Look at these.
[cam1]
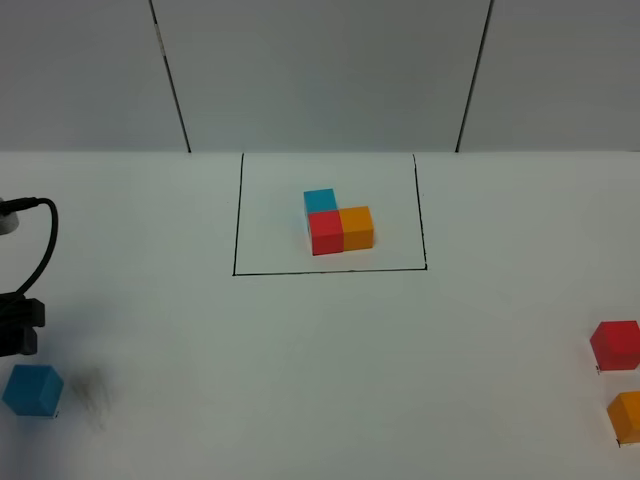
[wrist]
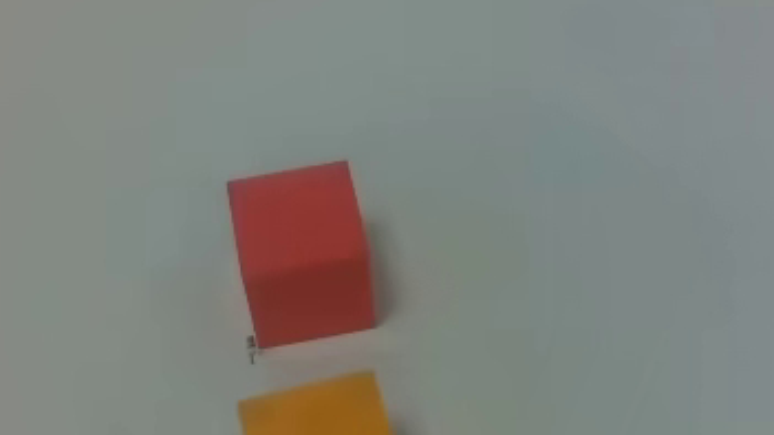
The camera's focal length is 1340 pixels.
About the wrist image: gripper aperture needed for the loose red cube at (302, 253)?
41 millimetres
